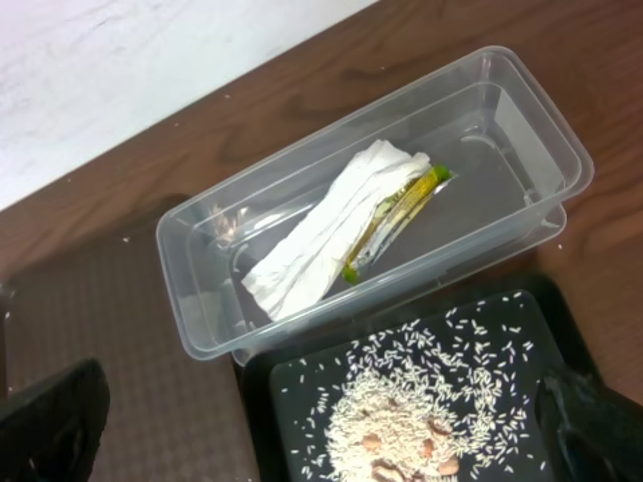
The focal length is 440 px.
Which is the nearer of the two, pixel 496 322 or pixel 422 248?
pixel 496 322

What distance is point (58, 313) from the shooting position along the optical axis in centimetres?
50.1

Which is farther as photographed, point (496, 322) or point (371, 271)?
point (371, 271)

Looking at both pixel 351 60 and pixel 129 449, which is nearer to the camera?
pixel 129 449

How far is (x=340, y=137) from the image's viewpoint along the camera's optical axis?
366 mm

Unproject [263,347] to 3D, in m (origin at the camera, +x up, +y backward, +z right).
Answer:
(-0.101, -0.411, -0.055)

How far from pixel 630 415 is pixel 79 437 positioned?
0.329ft

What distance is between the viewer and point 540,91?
11.91 inches

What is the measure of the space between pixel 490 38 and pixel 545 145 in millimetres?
188

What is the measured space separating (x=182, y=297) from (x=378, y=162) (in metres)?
0.202

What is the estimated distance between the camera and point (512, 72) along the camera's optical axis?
0.321m

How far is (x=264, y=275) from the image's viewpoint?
0.427 metres

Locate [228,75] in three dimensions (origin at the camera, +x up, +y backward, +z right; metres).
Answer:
(0.197, -0.515, -0.111)

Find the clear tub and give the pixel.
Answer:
(494, 159)

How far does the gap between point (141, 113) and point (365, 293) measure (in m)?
0.366

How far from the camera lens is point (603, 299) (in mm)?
351

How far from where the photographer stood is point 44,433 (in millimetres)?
79

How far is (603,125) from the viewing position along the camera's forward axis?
15.26 inches
